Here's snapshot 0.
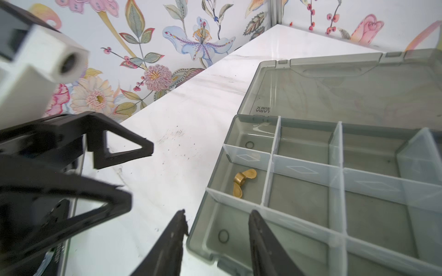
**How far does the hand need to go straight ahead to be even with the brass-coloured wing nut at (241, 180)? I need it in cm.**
approx. 11.5 centimeters

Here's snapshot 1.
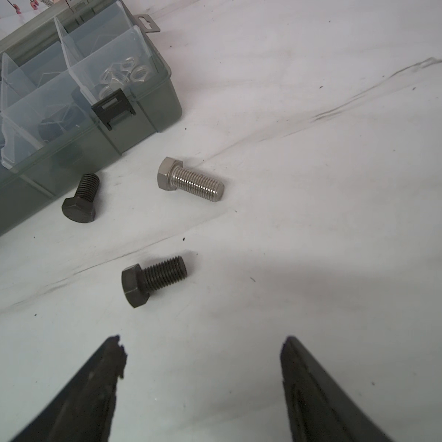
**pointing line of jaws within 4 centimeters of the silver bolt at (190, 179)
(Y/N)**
Y

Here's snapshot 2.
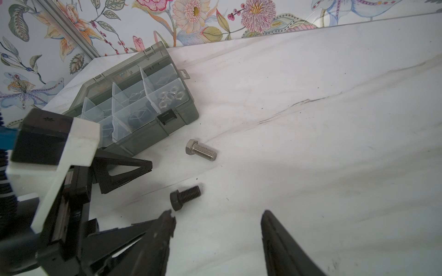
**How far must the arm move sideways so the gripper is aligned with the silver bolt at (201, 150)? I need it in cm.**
left 2.0 centimeters

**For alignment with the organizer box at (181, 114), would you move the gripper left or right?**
left

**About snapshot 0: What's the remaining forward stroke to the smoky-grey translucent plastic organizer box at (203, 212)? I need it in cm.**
approx. 7.3 centimeters

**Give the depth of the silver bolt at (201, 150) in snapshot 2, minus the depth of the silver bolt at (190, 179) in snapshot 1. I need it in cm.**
6.4 centimeters

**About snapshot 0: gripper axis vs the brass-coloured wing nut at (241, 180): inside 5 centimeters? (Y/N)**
N

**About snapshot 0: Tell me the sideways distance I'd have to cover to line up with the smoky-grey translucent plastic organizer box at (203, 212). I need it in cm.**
left 1.4 centimeters

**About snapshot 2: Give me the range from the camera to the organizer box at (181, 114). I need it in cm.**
approx. 27.8 centimeters

